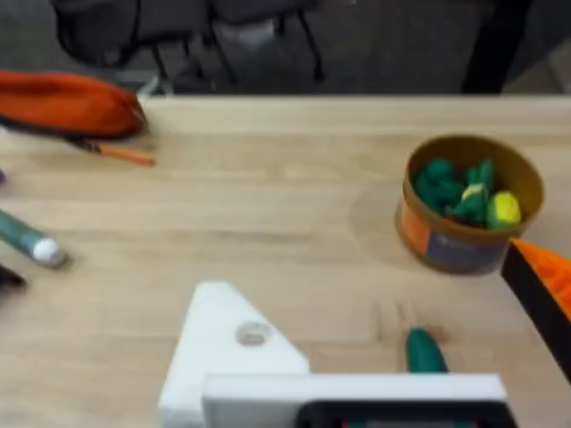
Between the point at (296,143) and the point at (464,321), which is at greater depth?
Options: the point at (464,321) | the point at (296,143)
the point at (296,143)
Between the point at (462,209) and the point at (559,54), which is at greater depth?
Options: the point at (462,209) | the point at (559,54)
the point at (559,54)
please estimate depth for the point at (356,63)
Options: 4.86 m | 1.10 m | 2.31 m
2.31 m
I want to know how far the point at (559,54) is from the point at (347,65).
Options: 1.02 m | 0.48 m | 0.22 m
1.02 m
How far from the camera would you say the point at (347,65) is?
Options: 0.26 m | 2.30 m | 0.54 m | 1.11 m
2.30 m
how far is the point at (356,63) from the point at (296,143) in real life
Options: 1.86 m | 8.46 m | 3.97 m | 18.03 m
1.86 m
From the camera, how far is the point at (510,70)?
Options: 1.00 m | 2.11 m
2.11 m
